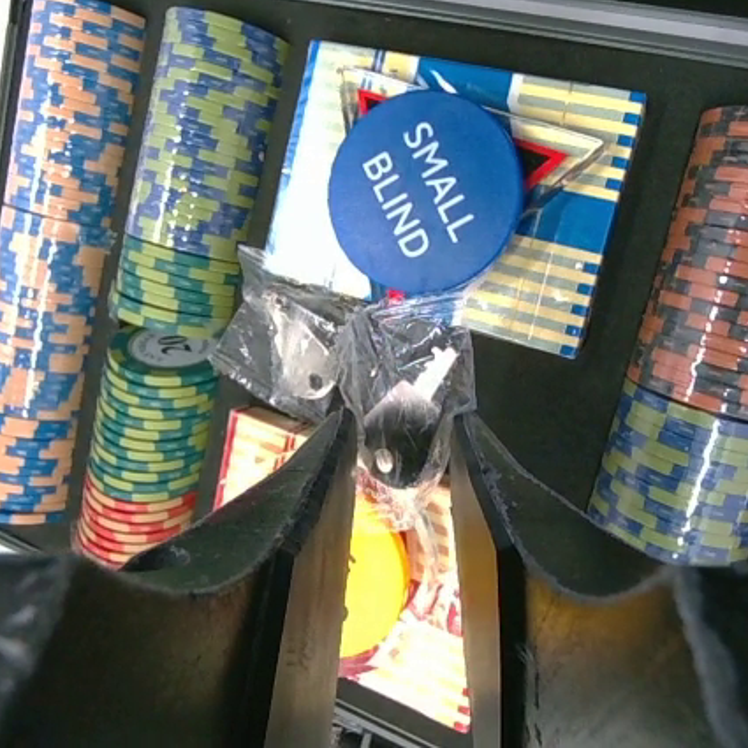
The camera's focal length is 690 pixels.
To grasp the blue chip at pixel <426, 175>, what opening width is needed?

It measures about 4.8 centimeters.

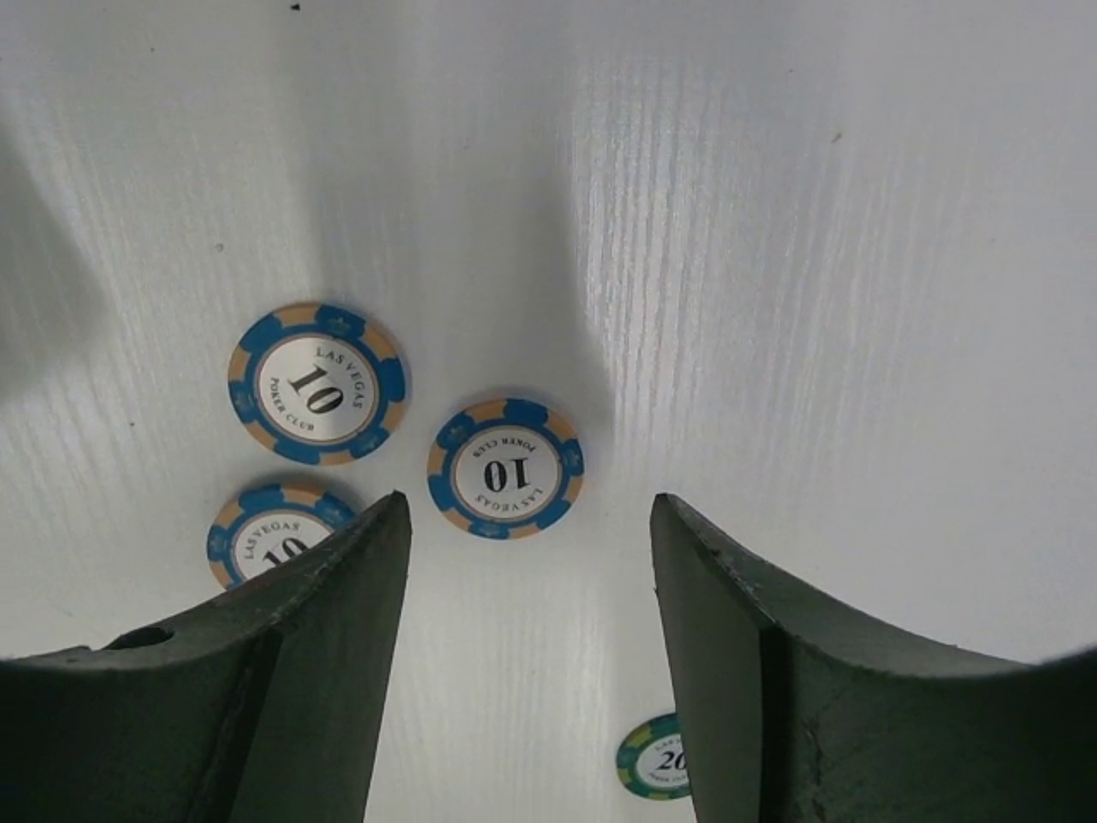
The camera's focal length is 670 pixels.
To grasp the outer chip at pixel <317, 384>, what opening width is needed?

It measures about 4.0 centimeters.

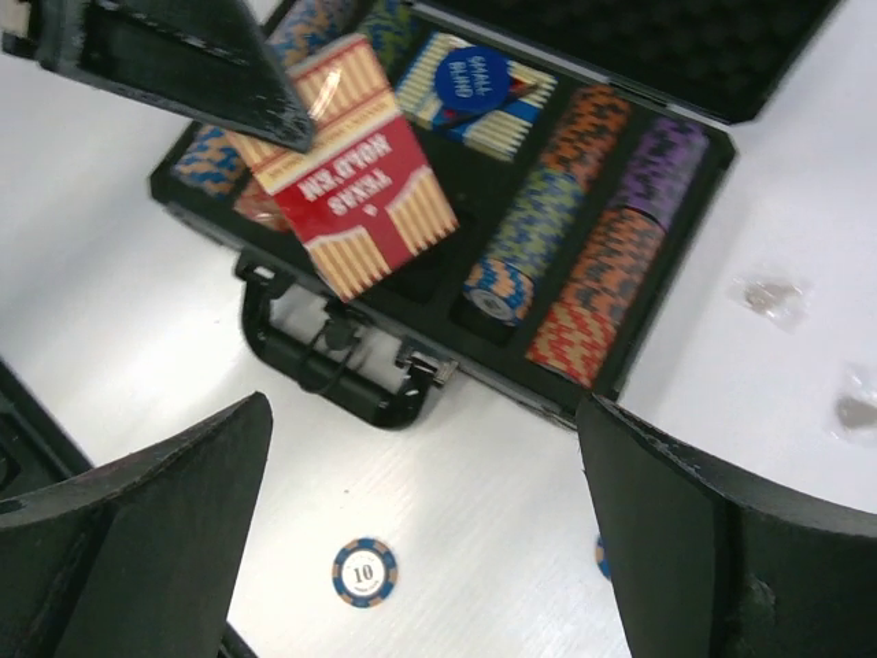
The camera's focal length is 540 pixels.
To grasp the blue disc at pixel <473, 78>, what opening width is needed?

It measures about 4.7 centimeters.

